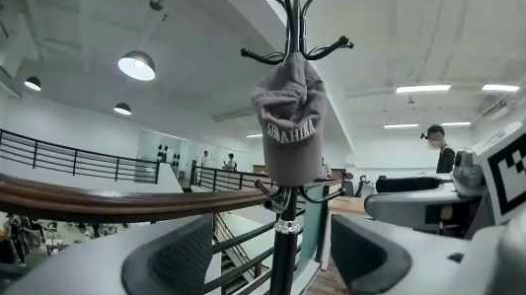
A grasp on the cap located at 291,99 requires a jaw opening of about 10.5 centimeters.
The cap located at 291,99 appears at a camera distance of 22.7 centimeters.
